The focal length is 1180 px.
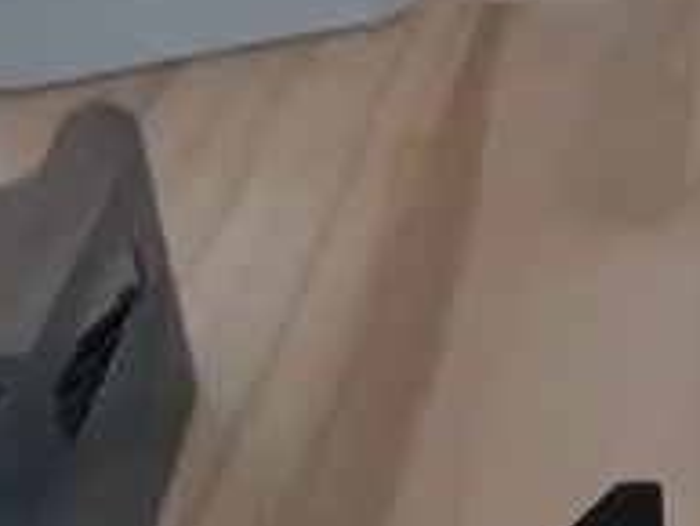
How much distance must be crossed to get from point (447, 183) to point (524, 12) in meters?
0.120

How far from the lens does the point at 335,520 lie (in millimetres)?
309

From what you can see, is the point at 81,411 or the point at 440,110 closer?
the point at 81,411

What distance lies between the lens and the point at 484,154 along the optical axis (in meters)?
0.424

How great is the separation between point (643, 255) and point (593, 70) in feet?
0.379

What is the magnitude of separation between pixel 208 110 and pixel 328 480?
0.658 ft

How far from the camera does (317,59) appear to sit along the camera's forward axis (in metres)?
0.495

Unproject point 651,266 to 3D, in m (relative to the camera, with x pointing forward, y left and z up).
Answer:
(0.360, -0.093, -0.001)

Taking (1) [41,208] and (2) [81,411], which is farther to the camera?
(1) [41,208]

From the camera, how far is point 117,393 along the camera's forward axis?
30.0cm

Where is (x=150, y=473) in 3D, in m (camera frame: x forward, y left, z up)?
(0.317, 0.048, -0.054)

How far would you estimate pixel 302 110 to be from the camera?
46.7 cm

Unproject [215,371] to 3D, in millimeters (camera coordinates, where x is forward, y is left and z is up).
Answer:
(362, 37, -32)

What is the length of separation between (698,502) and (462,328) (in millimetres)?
96

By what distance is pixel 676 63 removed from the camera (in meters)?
0.449

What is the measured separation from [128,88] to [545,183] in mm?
181

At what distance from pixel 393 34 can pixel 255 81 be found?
59mm

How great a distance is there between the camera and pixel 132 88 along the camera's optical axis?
19.66 inches

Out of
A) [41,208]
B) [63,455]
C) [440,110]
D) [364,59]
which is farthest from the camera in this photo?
[364,59]

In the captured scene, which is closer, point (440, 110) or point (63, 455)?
point (63, 455)

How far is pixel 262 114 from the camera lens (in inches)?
18.46

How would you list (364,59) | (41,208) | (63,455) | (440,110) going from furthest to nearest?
(364,59)
(440,110)
(41,208)
(63,455)

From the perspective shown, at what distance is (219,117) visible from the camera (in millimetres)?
472
